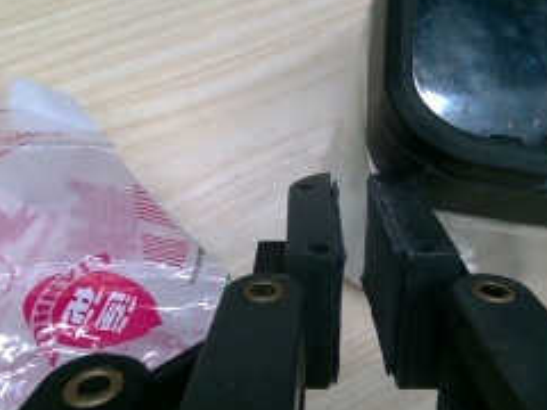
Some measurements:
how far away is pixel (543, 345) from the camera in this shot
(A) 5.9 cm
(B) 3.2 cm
A
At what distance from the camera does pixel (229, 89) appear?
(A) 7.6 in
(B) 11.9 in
A
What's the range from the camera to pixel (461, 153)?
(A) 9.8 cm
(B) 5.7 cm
A
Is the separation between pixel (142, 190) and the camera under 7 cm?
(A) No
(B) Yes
A
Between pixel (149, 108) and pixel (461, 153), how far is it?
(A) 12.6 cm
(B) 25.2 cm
A
